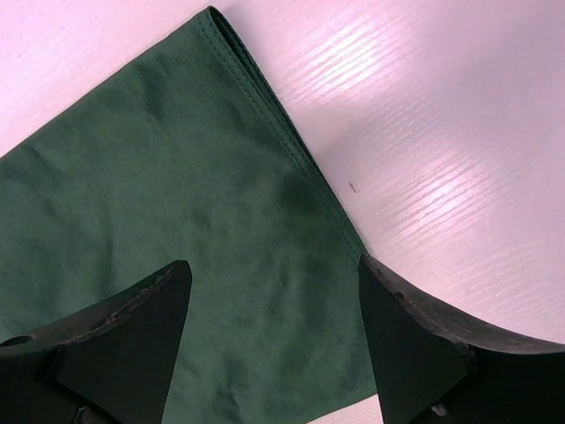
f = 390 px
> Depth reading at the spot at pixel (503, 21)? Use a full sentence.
Along the camera's viewing axis, the spot at pixel (503, 21) is 7.3 inches out.
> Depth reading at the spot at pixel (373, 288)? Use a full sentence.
From where the picture was taken, the spot at pixel (373, 288) is about 4.9 inches away.
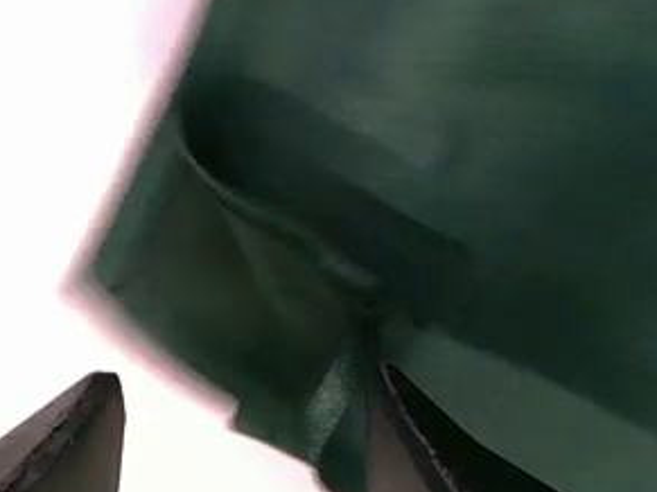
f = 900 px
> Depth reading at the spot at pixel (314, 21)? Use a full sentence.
Along the camera's viewing axis, the spot at pixel (314, 21) is 6.0 inches out.
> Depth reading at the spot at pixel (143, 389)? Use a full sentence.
From where the picture was taken, the spot at pixel (143, 389) is about 9.1 inches away.
